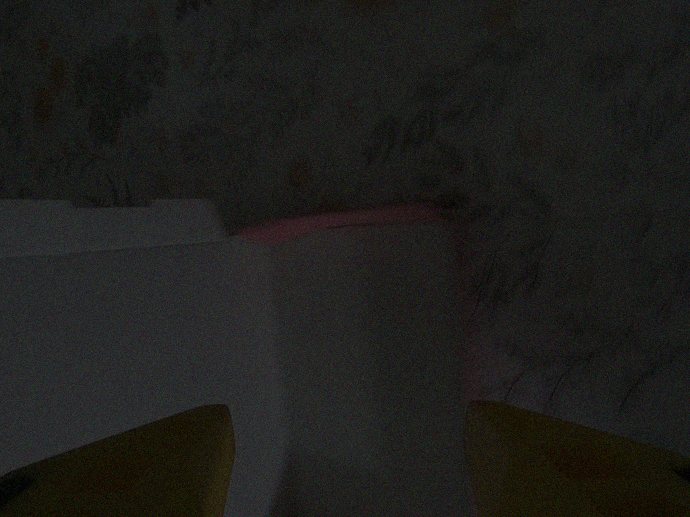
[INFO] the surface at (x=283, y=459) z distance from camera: 30 centimeters
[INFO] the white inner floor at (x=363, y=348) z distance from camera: 26 centimeters
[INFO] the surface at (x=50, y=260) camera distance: 20 centimeters
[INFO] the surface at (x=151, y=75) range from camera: 34 centimeters
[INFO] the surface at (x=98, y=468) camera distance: 7 centimeters
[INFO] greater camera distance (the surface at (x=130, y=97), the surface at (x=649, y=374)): the surface at (x=130, y=97)
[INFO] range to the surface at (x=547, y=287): 21 centimeters
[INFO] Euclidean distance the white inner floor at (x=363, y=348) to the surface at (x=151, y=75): 27 centimeters
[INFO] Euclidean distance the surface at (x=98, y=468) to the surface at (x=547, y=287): 19 centimeters
